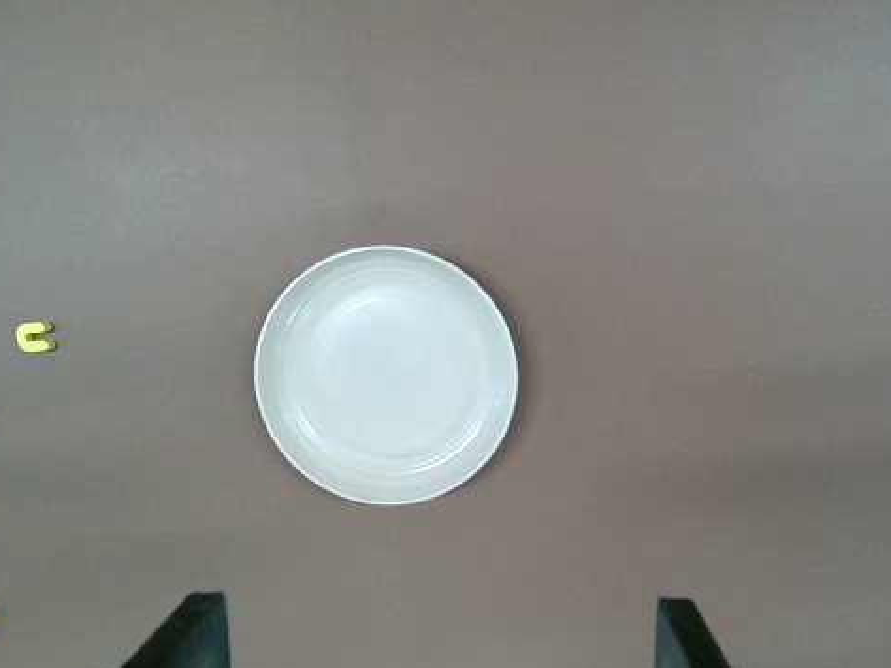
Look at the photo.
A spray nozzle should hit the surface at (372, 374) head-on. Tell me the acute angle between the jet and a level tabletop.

89°.

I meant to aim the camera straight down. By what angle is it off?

9°.

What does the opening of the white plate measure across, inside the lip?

19 centimetres.

